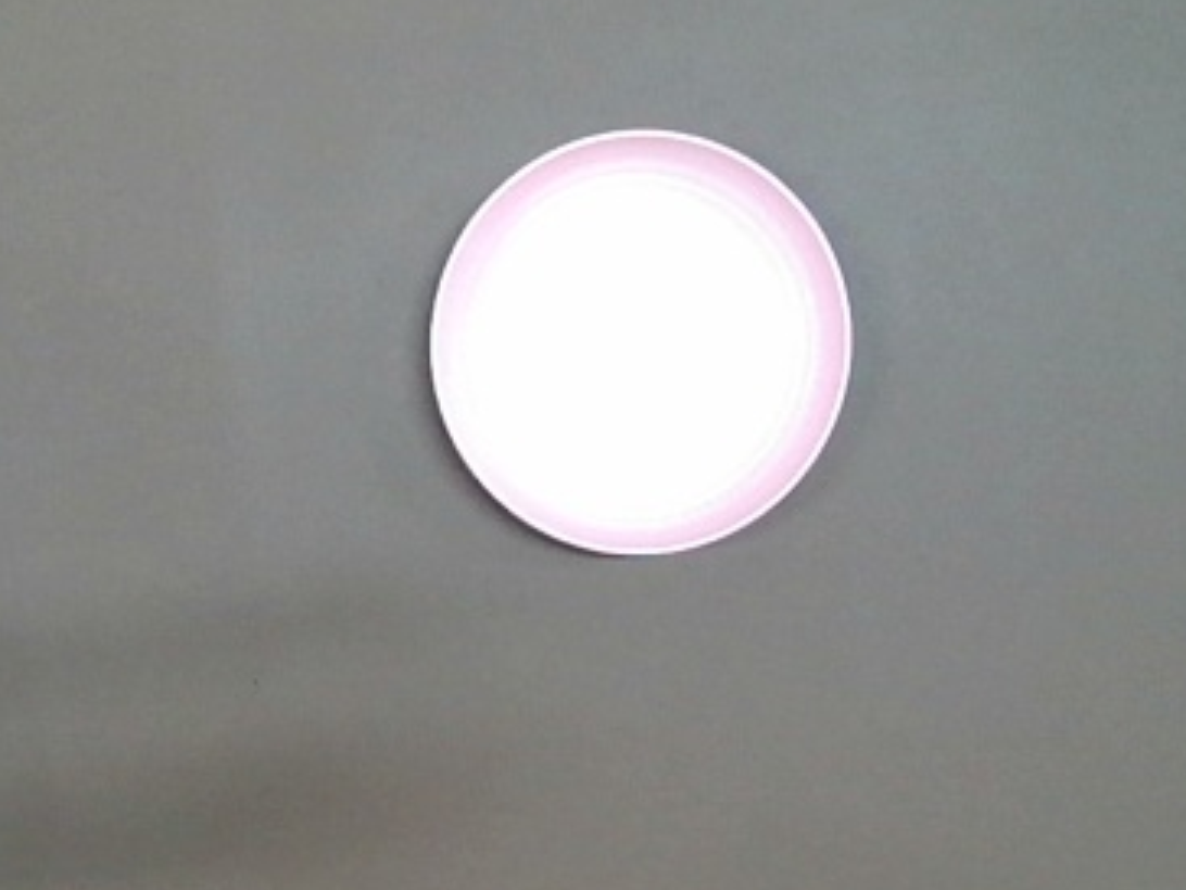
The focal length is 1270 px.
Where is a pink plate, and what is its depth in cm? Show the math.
Position in the image: (640, 311)
Opposite edges: (640, 132), (640, 552)
Apparent size = 552 - 132 = 420 px
Physical size ≈ 19.6 cm
Depth = focal length · physical size / apparent size = 1270 · 19.6 / 420 = 59.3 cm
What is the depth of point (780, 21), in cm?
59.5
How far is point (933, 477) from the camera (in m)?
0.618
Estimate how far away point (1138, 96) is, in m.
0.598
